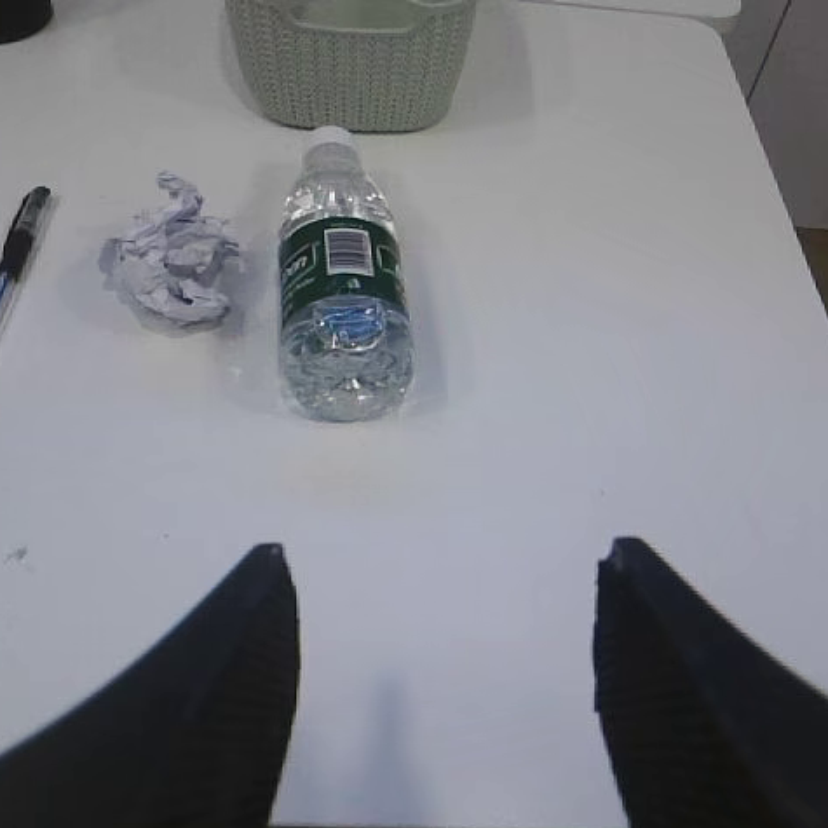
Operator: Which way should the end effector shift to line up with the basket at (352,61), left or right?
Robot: Confirmed: left.
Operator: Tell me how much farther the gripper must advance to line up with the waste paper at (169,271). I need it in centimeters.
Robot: Around 29.8 cm forward.
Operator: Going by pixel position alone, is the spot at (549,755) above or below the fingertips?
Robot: The spot at (549,755) appears below the fingertips in the picture.
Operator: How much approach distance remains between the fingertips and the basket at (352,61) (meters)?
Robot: That'd be 0.437 m.
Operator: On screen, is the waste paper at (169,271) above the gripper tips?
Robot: Yes.
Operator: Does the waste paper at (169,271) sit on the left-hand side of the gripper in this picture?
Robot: yes
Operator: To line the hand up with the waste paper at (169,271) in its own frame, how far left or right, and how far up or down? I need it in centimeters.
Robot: It's 12.4 cm left and 4.6 cm down.
